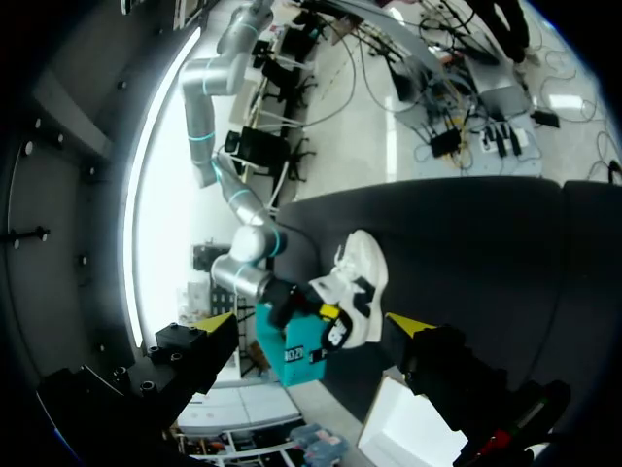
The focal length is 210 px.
the surface at [390, 305] camera distance:
0.44 m.
the surface at [148, 146] camera distance:
2.27 m.
the surface at [219, 297] camera distance:
2.73 m.
the surface at [337, 212] camera distance:
0.65 m.
the surface at [255, 289] camera distance:
0.49 m.
